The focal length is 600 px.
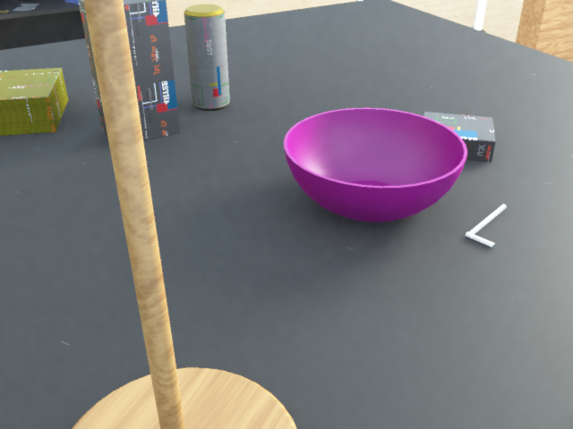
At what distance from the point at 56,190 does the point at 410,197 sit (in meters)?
0.378

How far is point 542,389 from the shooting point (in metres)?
0.416

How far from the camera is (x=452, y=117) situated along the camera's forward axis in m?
0.745

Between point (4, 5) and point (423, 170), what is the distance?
165.2 cm

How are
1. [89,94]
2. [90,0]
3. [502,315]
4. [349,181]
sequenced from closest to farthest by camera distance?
[90,0]
[502,315]
[349,181]
[89,94]

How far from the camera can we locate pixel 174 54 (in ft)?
3.449

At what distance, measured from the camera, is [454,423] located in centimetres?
39.3

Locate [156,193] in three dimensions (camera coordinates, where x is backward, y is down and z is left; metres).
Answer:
(-0.644, -0.023, 0.140)

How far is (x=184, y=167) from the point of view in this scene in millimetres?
694

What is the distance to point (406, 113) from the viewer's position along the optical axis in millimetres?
657

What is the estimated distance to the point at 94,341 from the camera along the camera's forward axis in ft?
1.498

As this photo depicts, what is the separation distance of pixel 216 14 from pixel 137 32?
4.88 inches

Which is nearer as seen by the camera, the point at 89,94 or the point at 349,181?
the point at 349,181

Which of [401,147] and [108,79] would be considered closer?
[108,79]

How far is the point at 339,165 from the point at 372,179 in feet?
0.130

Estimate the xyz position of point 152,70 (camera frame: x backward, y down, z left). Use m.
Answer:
(-0.716, -0.173, 0.160)

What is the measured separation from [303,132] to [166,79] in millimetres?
201

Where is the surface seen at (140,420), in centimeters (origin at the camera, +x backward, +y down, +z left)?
(-37.8, 13.0, 9.2)

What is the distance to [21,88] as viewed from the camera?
777 millimetres

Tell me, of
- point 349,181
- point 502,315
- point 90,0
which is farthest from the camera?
point 349,181

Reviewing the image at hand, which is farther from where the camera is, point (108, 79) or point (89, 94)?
point (89, 94)

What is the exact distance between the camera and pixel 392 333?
0.463 metres

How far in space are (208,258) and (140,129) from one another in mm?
315
